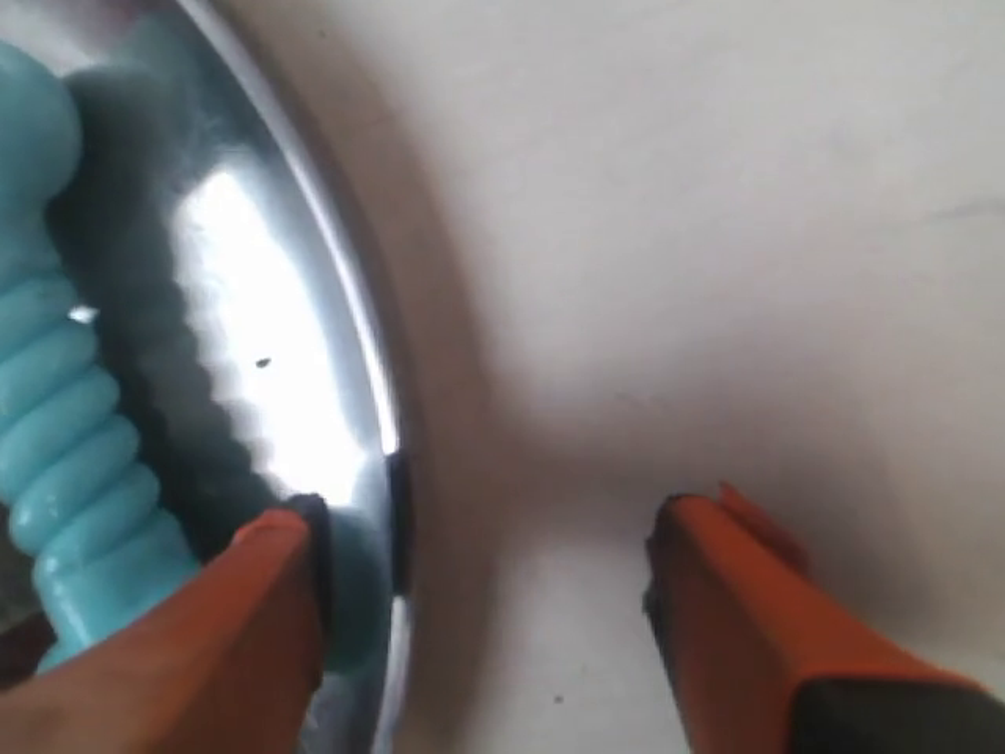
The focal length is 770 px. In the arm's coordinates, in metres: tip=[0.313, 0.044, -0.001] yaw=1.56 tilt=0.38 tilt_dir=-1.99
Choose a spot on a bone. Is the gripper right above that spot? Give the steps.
Bone: at (80, 407)
Going straight down, the gripper lands at: (524, 515)
Error right in the picture ≈ -0.079 m
Error up in the picture ≈ 0.014 m
Picture right, in the arm's axes = (cos(yaw), sin(yaw)) = (cos(1.56), sin(1.56)) = (0.011, 1.000)
Picture up, in the arm's axes = (-sin(yaw), cos(yaw)) = (-1.000, 0.011)
Move = error right × picture right + error up × picture up = -0.079 × (0.011, 1.000) + 0.014 × (-1.000, 0.011) = (-0.015, -0.079) m
Target = tip + move = (0.313, 0.044) + (-0.015, -0.079) = (0.298, -0.035) m
Length of the move = √((-0.015)² + (-0.079)²) = 0.080 m
Lined up (within 0.02 m)? 0.080 ≥ 0.02, so no
